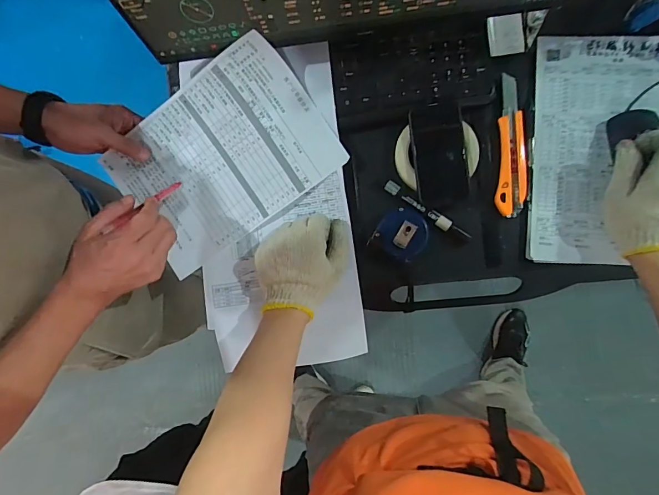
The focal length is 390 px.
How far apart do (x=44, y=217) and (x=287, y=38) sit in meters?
0.371

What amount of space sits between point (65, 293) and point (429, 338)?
1.191 m

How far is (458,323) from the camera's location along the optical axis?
4.589 feet

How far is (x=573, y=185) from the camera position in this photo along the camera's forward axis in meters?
0.505

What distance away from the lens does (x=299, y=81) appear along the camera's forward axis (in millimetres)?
534

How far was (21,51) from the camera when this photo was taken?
1871 mm

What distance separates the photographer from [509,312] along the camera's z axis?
4.406 ft

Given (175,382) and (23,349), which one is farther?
(175,382)

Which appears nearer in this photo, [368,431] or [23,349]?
[23,349]

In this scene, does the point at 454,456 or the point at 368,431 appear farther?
the point at 368,431

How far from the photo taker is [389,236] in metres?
0.514

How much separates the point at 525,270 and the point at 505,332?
94.2 cm

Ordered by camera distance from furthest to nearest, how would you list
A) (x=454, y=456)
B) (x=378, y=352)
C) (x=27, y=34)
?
(x=27, y=34) > (x=378, y=352) > (x=454, y=456)

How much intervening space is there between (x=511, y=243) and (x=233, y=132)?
40.7 centimetres

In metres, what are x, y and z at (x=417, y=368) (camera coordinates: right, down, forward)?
(0.315, 0.435, 1.407)

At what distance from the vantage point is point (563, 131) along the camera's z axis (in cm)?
50.9

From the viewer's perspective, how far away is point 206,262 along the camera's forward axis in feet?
1.830

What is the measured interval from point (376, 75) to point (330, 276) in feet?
0.912

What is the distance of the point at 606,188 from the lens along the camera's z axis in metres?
0.485

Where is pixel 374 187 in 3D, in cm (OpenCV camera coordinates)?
(6.2, -8.2, 53.7)

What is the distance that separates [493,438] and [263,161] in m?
0.476

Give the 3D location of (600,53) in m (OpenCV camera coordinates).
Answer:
(0.355, -0.254, 0.513)

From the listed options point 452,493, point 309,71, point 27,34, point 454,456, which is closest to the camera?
point 452,493
